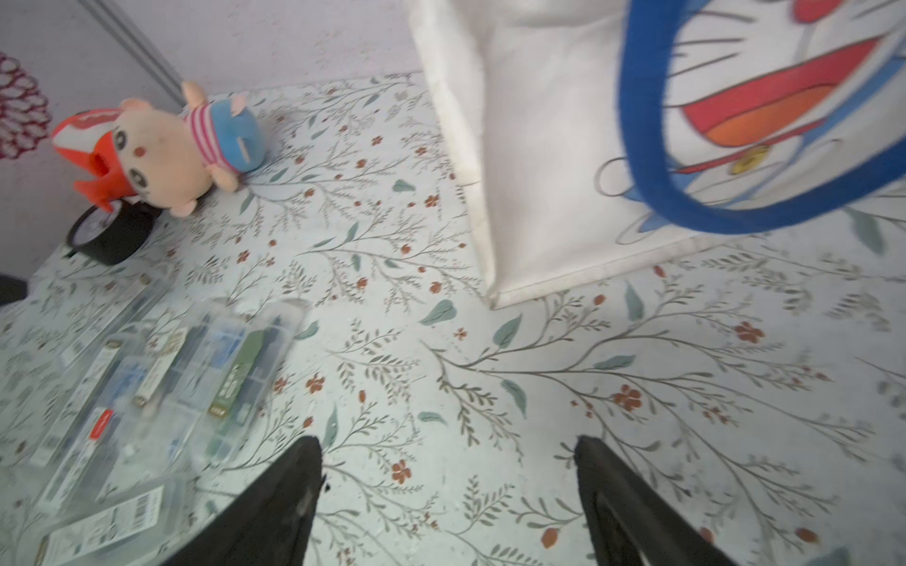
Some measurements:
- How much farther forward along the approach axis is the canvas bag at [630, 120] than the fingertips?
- 9.0 cm
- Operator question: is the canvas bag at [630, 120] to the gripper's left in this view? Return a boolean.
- False
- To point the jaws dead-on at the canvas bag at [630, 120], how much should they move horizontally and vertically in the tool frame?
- 7.8 cm to the right and 8.3 cm up
